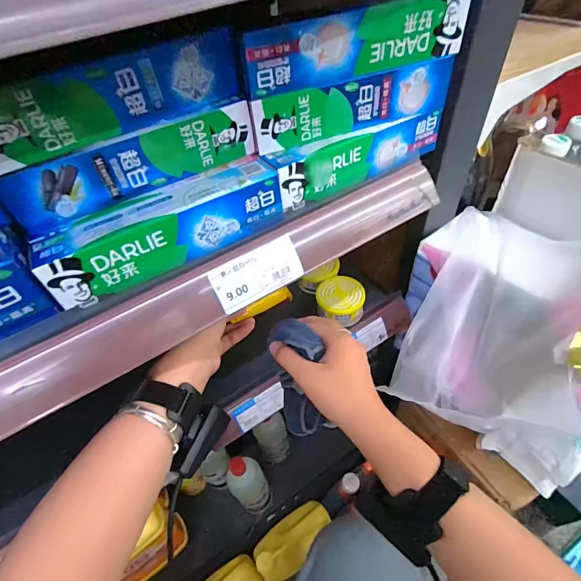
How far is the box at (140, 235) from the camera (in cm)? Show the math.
Edge pixels: (36, 278), (278, 180)
Real size: about 20.7 cm
Size in the image = sqrt((278 - 36)^2 + (278 - 180)^2) = 261 px
Focal length: about 360 px
Depth = focal length * real size / size in the image = 360 * 20.7 / 261 = 28.6 cm
